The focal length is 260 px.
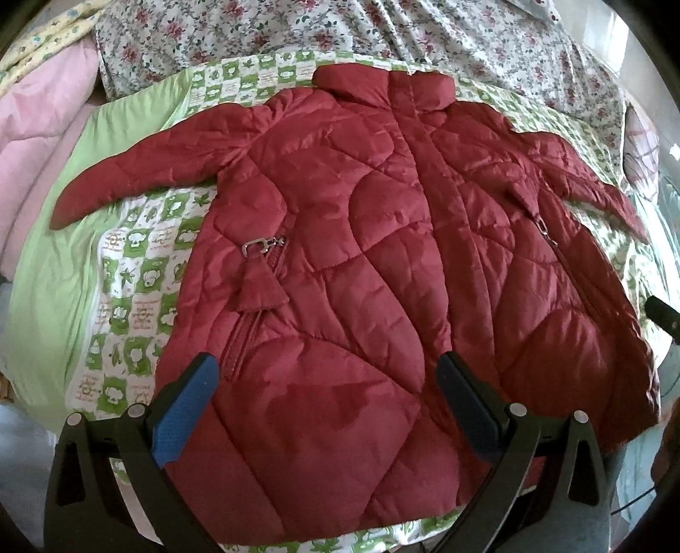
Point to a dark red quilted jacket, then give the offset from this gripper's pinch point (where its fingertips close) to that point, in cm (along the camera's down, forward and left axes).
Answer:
[361,277], offset (-3.6, 8.7, -2.9)

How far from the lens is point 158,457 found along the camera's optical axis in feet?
0.17

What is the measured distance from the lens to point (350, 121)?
1.013 ft

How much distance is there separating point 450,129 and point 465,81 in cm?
24.9

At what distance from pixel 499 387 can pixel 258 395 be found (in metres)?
0.19

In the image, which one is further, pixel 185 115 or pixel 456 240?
pixel 185 115

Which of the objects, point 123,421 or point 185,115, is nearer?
point 123,421

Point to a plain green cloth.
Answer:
[55,264]

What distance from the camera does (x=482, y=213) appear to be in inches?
9.57

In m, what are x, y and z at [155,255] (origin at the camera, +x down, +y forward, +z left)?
(-0.027, 0.259, 0.202)

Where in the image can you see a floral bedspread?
(382, 33)

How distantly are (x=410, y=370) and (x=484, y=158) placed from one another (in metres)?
0.29

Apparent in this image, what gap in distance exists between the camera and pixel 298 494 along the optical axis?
0.379 ft

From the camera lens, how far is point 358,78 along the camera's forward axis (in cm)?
35.3

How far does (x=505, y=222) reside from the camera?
23.9 cm

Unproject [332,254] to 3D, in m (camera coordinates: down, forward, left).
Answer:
(-0.021, 0.225, -0.005)

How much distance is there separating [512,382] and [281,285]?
8.62 inches

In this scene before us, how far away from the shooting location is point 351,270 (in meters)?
0.22

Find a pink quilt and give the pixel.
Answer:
[38, 119]

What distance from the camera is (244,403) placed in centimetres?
15.0

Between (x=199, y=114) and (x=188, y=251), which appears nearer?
(x=188, y=251)

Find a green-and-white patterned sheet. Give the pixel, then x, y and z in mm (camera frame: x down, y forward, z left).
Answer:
(131, 272), at (-7, 248, 233)
